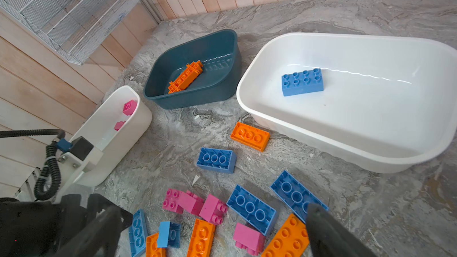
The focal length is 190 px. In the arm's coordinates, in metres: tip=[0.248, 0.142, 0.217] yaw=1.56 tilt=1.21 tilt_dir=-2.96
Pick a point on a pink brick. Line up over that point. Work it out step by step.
Pink brick: pixel (214, 209)
Spot straight below the gripper: (284, 251)
Offset right in the image ≈ -0.083 m
Offset up in the image ≈ 0.049 m
Image right, in the arm's axes = (cos(yaw), sin(yaw)) = (cos(1.56), sin(1.56)) = (0.011, 1.000)
Image up, in the arm's axes = (-sin(yaw), cos(yaw)) = (-1.000, 0.011)
Move = offset right × image right + offset up × image up = -0.083 × (0.011, 1.000) + 0.049 × (-1.000, 0.011) = (-0.050, -0.082) m
Target = tip + move = (0.248, 0.142) + (-0.050, -0.082) = (0.198, 0.060) m
Length of the move = √((-0.050)² + (-0.082)²) = 0.096 m
Already lined up (within 0.02 m)? 0.096 ≥ 0.02, so no
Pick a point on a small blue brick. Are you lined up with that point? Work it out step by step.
Small blue brick: pixel (290, 190)
Spot straight below the gripper: (284, 251)
Offset right in the image ≈ 0.024 m
Offset up in the image ≈ 0.059 m
Image right, in the arm's axes = (cos(yaw), sin(yaw)) = (cos(1.56), sin(1.56)) = (0.011, 1.000)
Image up, in the arm's axes = (-sin(yaw), cos(yaw)) = (-1.000, 0.011)
Move = offset right × image right + offset up × image up = 0.024 × (0.011, 1.000) + 0.059 × (-1.000, 0.011) = (-0.059, 0.025) m
Target = tip + move = (0.248, 0.142) + (-0.059, 0.025) = (0.189, 0.167) m
Length of the move = √((-0.059)² + 0.025²) = 0.064 m
Lined up (within 0.02 m)? 0.064 ≥ 0.02, so no
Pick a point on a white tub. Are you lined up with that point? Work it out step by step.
White tub: pixel (382, 116)
Spot straight below the gripper: (284, 251)
Offset right in the image ≈ 0.165 m
Offset up in the image ≈ 0.134 m
Image right, in the arm's axes = (cos(yaw), sin(yaw)) = (cos(1.56), sin(1.56)) = (0.011, 1.000)
Image up, in the arm's axes = (-sin(yaw), cos(yaw)) = (-1.000, 0.011)
Move = offset right × image right + offset up × image up = 0.165 × (0.011, 1.000) + 0.134 × (-1.000, 0.011) = (-0.132, 0.166) m
Target = tip + move = (0.248, 0.142) + (-0.132, 0.166) = (0.116, 0.308) m
Length of the move = √((-0.132)² + 0.166²) = 0.212 m
Lined up (within 0.02 m)? 0.212 ≥ 0.02, so no
